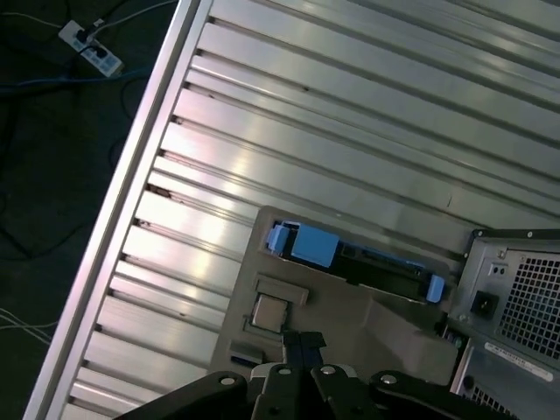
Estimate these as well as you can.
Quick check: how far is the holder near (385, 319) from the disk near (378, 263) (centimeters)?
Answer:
11.9 centimeters
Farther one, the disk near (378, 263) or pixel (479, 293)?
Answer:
pixel (479, 293)
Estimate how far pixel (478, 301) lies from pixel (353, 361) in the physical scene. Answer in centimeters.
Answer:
14.1 centimeters
